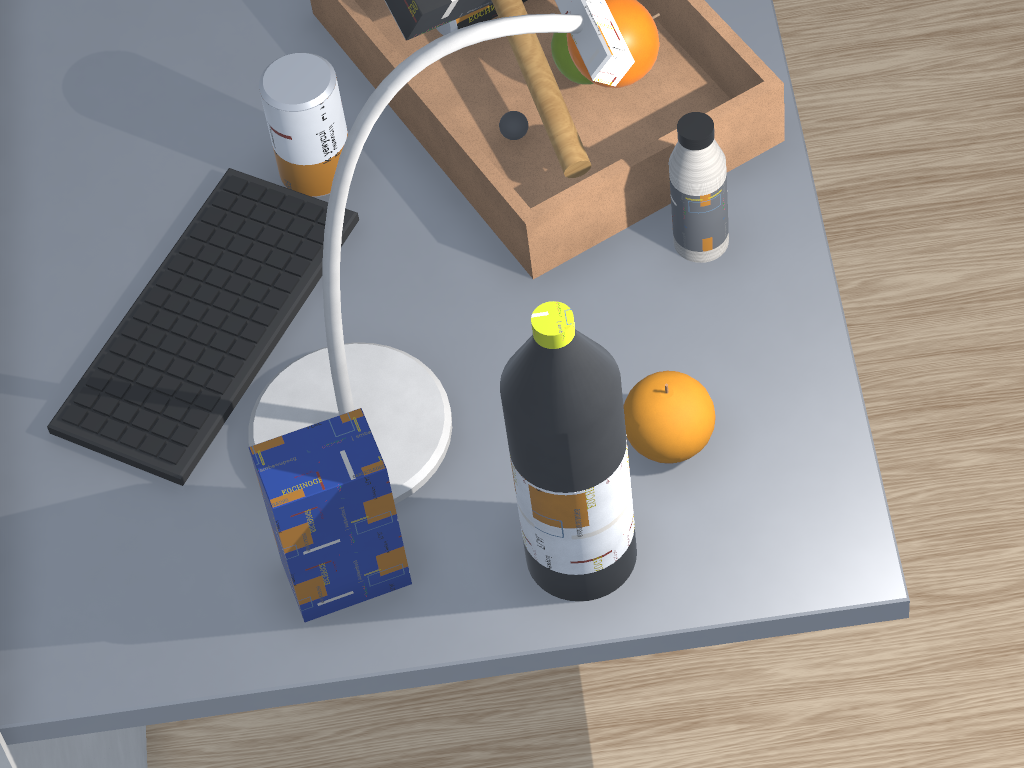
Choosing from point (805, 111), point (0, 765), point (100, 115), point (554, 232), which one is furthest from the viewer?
point (805, 111)

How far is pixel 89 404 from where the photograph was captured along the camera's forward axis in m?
2.319

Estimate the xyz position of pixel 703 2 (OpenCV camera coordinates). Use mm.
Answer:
(167, -333, 2442)

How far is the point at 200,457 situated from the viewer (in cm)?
229.4

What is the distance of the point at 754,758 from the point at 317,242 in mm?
779

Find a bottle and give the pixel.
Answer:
(698, 191)

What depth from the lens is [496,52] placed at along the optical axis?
252.6 centimetres

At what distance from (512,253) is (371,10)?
0.318 metres

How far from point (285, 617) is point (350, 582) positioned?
0.066 metres

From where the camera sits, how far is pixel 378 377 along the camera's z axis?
2308 millimetres

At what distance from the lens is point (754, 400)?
7.495ft

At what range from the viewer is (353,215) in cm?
241.7

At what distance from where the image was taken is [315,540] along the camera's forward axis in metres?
2.116

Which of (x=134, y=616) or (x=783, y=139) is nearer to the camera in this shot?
(x=134, y=616)

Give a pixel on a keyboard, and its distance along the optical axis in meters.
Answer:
(201, 328), 2.355 meters

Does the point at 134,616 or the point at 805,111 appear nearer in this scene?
the point at 134,616

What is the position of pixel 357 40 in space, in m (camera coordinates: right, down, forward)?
(-0.137, -0.305, 2.490)

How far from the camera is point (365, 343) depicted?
2332mm

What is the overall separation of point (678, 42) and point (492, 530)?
0.533 meters
